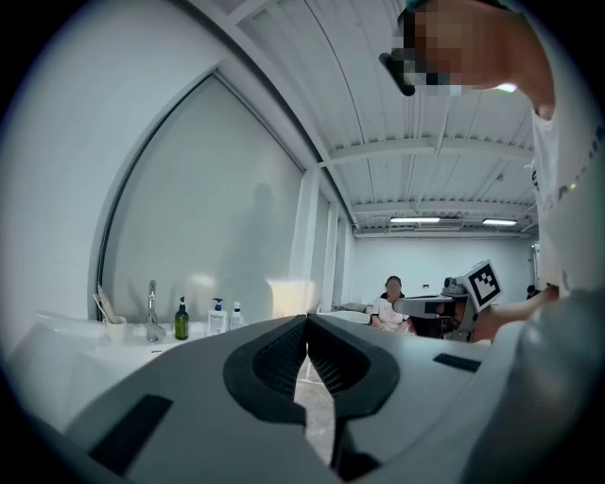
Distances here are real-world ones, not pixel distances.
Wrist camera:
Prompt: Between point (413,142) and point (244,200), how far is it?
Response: 2081 mm

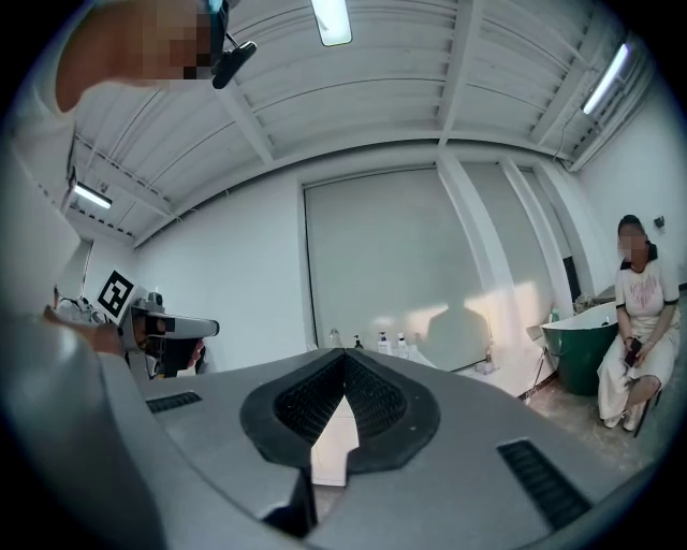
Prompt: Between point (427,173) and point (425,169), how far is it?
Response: 69 mm

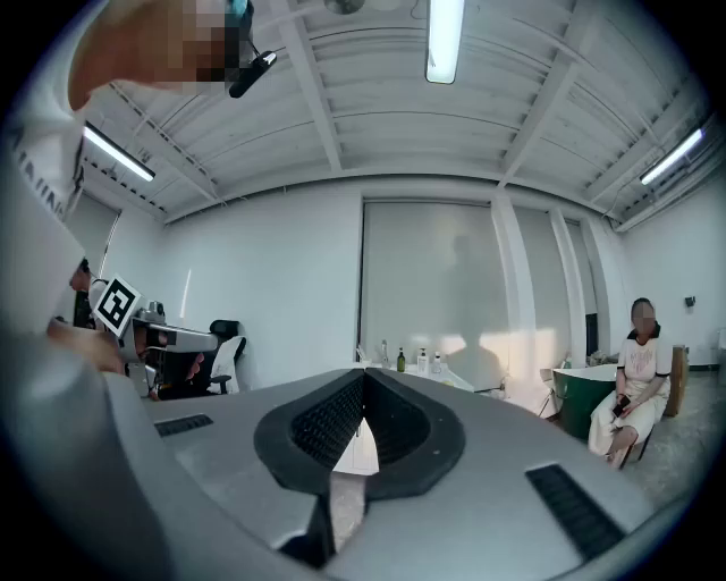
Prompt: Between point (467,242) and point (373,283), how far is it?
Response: 1122 mm

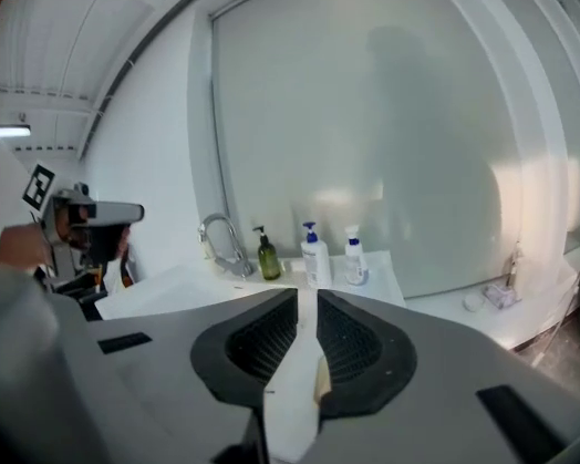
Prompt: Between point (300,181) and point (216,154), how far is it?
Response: 530 mm

